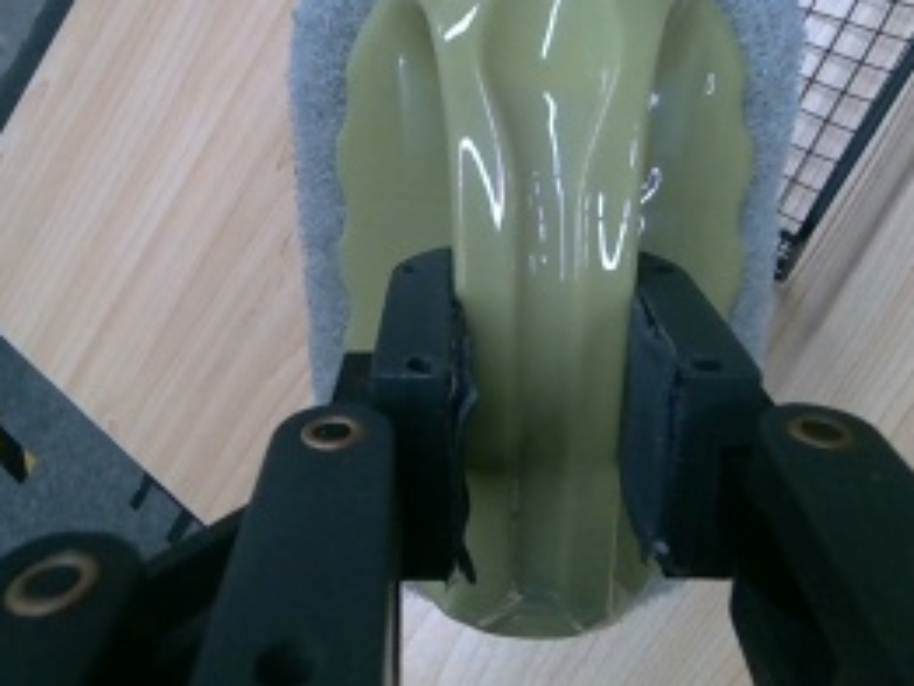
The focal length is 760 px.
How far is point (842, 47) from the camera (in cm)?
28.8
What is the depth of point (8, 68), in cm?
132.1
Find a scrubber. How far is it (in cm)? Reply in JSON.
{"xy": [544, 50], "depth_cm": 8.9}
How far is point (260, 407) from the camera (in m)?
0.356
